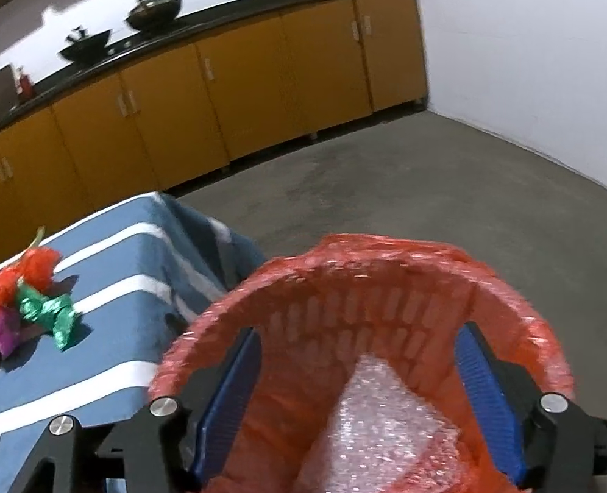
Question: From where this photo was taken, how far away is point (270, 252) (feet)? Leave out the unit.
Answer: 4.1

Question: camera to point (174, 22) distance pls
Report lengths in feet. Leave out the unit.
Answer: 5.5

Question: Going by depth from the camera, is point (417, 217) the nearer one relative to point (258, 4)? Yes or no?
Answer: Yes.

